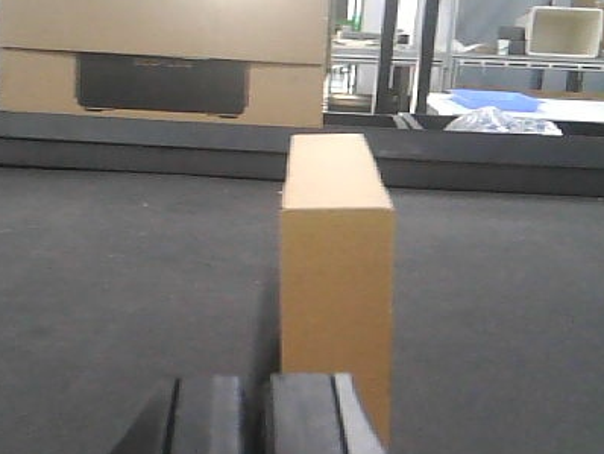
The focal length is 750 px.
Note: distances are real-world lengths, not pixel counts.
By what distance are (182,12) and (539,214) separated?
525mm

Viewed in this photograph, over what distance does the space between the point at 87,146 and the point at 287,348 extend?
2.451 feet

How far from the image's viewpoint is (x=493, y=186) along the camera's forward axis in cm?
102.6

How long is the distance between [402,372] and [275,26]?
0.60 metres

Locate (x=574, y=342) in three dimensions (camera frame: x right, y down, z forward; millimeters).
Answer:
(205, 87, 592)

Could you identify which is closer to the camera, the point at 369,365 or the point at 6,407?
the point at 369,365

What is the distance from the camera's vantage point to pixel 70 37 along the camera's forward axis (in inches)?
39.05

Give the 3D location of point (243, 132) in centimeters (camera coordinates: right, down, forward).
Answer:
(-7.7, -12.6, 99.4)

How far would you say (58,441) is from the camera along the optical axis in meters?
0.41

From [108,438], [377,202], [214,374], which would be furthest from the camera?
[214,374]

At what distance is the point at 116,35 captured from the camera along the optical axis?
39.07 inches

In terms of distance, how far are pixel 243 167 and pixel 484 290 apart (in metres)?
0.43

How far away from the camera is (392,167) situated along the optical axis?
3.338 ft

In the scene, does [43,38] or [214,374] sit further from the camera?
[43,38]

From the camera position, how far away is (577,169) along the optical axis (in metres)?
1.02

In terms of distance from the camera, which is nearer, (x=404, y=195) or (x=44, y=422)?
(x=44, y=422)

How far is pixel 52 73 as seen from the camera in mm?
1006

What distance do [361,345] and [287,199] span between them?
73 mm

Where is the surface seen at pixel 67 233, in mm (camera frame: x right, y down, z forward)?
(-248, 7, 777)

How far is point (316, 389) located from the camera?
117 millimetres

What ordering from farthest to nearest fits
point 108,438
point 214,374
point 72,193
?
point 72,193 → point 214,374 → point 108,438

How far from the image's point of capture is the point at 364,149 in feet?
1.57

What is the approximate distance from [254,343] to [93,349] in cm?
11.5
